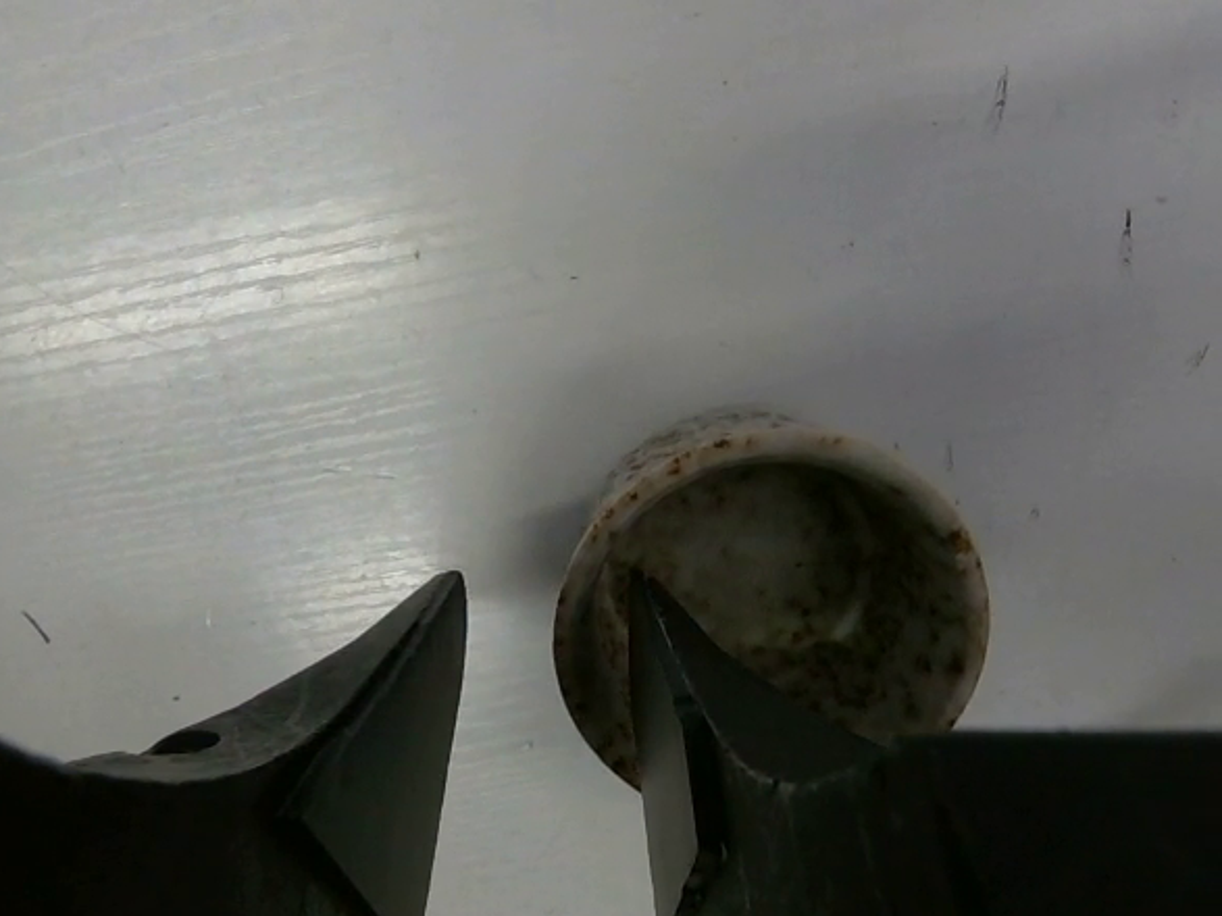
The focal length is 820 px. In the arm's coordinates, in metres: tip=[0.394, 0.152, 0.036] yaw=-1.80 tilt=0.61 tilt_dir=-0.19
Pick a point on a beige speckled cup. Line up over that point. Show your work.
Beige speckled cup: at (808, 550)
Going straight down, the gripper lands at: (551, 552)
Error right in the picture ≈ 0.052 m
Error up in the picture ≈ 0.002 m
Picture right, in the arm's axes = (cos(yaw), sin(yaw)) = (cos(-1.80), sin(-1.80)) = (-0.227, -0.974)
Picture up, in the arm's axes = (-sin(yaw), cos(yaw)) = (0.974, -0.227)
Move = error right · picture right + error up · picture up = 0.052 · (-0.227, -0.974) + 0.002 · (0.974, -0.227) = (-0.010, -0.051) m
Target = tip + move = (0.394, 0.152) + (-0.010, -0.051) = (0.384, 0.101) m
Distance to move = √((-0.010)² + (-0.051)²) = 0.052 m
Lined up already (within 0.02 m)? 0.052 ≥ 0.02, so no
